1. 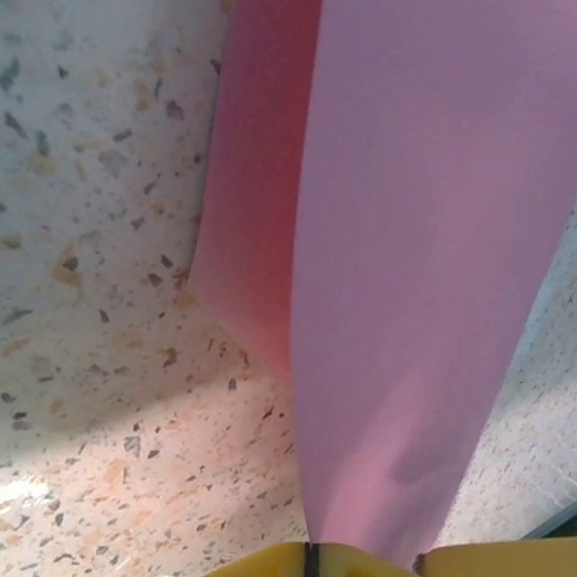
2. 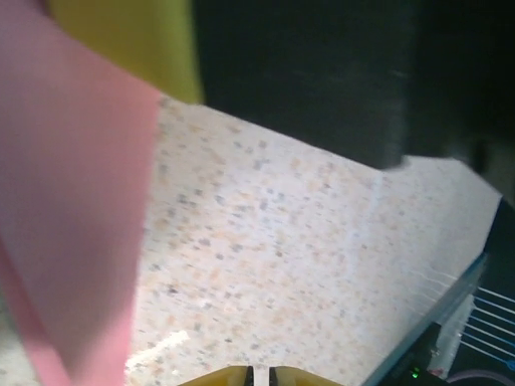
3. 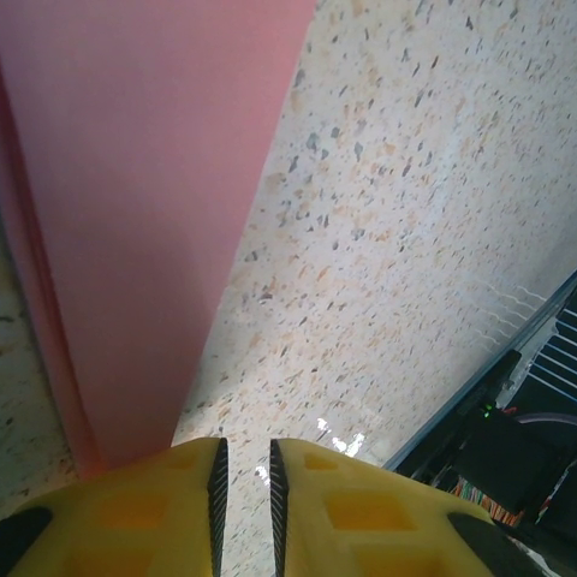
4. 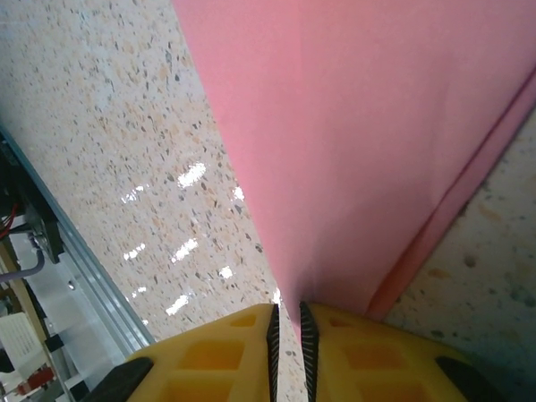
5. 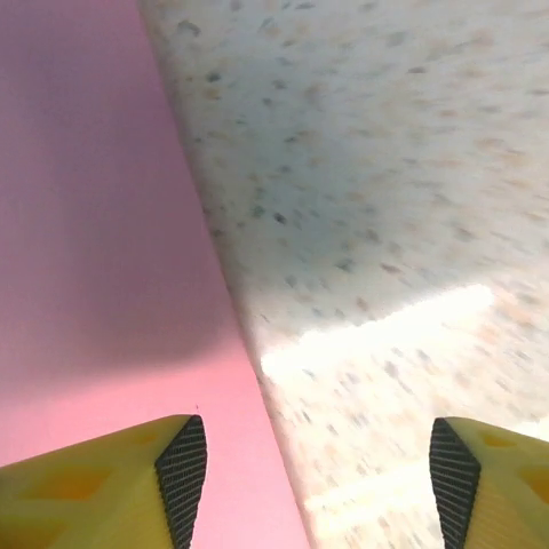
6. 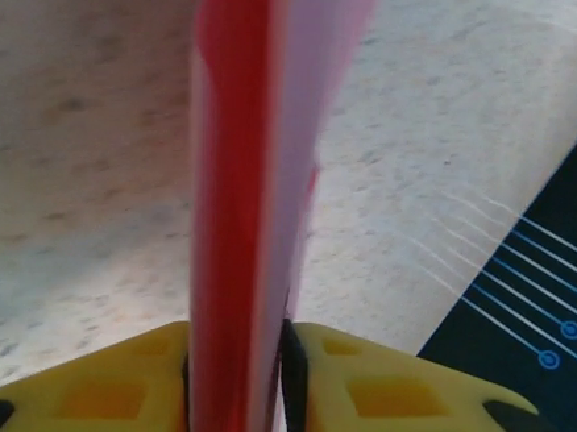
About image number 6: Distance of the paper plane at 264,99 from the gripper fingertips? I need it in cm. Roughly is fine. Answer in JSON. {"answer_cm": 5}
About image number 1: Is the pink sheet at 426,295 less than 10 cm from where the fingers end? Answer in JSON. {"answer": true}
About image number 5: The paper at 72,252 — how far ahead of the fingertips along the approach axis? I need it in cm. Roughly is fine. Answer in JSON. {"answer_cm": 3}
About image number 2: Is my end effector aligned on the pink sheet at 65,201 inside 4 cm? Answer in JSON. {"answer": false}
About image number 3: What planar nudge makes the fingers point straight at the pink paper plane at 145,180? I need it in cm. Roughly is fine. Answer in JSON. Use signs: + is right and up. {"right_cm": -1, "up_cm": 6}
